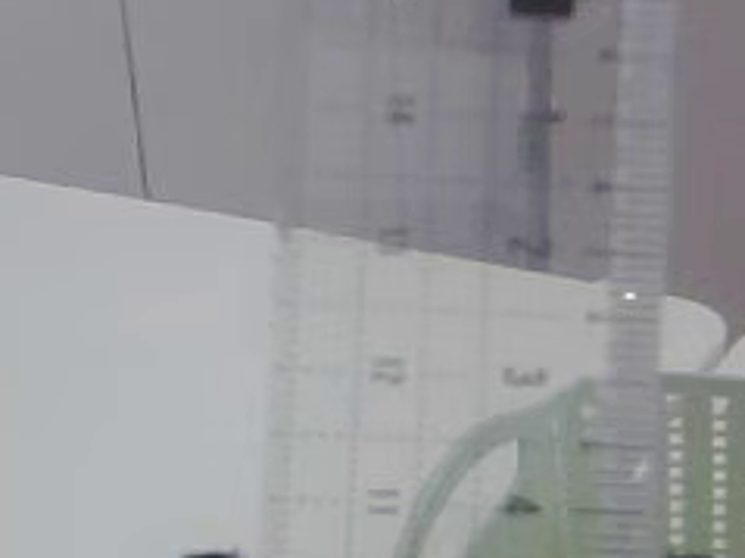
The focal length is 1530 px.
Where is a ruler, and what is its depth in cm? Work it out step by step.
Pixel: (462, 434)
Edge pixels: (270, 488), (656, 495)
Span in the image = √((656 - 270)² + (495 - 488)²) = 386 px
True span ≈ 2.9 cm
Depth = focal length · true span / span in the image = 1530 · 2.9 / 386 = 11.5 cm
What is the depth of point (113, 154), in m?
1.182
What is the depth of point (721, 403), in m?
0.404
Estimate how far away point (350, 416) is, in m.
0.116
